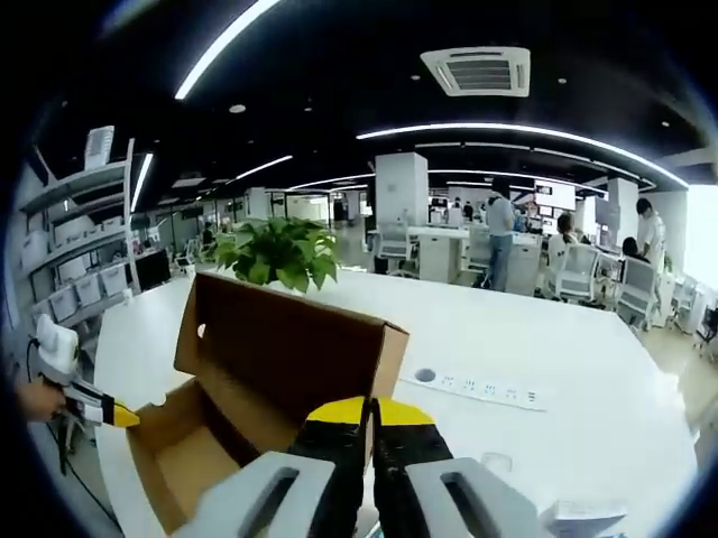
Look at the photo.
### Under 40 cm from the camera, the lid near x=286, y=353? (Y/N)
Y

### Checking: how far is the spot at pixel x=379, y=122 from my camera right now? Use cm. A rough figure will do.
around 319 cm

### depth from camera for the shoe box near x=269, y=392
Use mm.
around 219 mm

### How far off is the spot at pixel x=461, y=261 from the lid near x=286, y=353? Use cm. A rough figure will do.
around 332 cm

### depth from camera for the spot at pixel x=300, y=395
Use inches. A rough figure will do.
around 8 in

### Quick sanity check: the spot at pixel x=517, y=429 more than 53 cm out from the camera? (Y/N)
N

